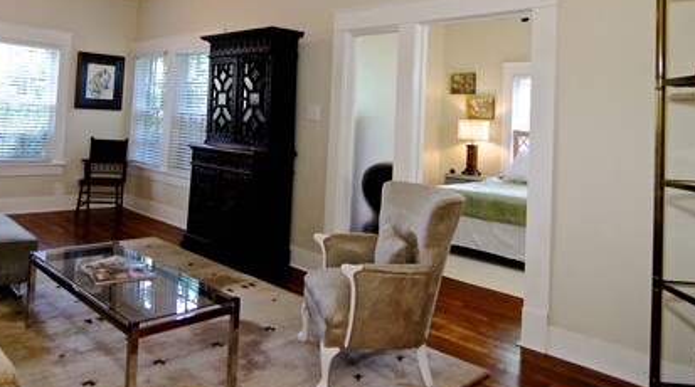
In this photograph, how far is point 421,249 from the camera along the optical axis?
2.66 m

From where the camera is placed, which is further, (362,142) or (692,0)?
(362,142)

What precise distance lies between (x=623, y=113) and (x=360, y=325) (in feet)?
6.11

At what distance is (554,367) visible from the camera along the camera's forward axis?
3085 millimetres

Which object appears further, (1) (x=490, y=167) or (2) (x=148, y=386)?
(1) (x=490, y=167)

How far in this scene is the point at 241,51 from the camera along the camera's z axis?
4.54 metres

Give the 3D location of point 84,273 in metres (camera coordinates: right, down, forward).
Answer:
(-1.39, 0.43, 2.57)

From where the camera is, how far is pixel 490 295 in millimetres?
4200

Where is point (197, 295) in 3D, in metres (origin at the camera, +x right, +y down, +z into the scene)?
(-0.75, 0.50, 2.48)

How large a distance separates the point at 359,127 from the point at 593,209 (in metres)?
2.51

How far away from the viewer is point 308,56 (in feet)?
14.8

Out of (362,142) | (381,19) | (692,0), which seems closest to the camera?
(692,0)

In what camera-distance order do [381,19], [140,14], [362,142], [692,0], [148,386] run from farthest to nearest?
[140,14], [362,142], [381,19], [692,0], [148,386]

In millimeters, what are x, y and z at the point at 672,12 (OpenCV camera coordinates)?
(1666, -952, 2831)

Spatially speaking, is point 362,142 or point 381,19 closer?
point 381,19

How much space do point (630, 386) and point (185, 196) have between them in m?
4.47

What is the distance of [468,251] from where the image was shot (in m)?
5.43

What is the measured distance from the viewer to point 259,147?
14.5 ft

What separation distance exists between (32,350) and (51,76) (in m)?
4.61

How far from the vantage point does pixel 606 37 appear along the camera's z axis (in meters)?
3.01

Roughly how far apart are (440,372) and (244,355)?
3.38 feet

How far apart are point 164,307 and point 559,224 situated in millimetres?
2313

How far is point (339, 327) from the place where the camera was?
2482mm
